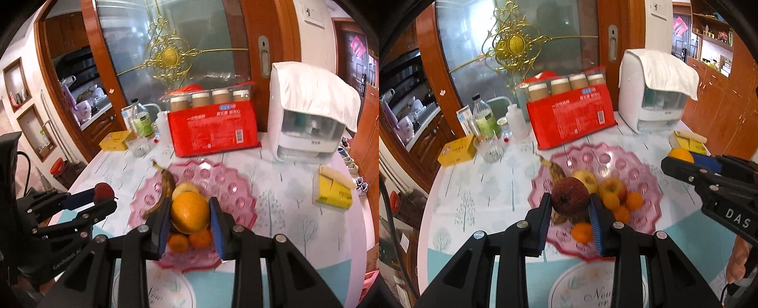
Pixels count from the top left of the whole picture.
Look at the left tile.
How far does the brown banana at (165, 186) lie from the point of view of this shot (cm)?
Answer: 35 centimetres
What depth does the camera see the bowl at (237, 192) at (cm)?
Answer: 32 centimetres
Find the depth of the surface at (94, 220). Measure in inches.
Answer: 4 inches
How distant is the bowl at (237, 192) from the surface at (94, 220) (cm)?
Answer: 29 centimetres
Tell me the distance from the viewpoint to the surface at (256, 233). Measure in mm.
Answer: 275 millimetres
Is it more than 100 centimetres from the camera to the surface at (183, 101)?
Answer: no
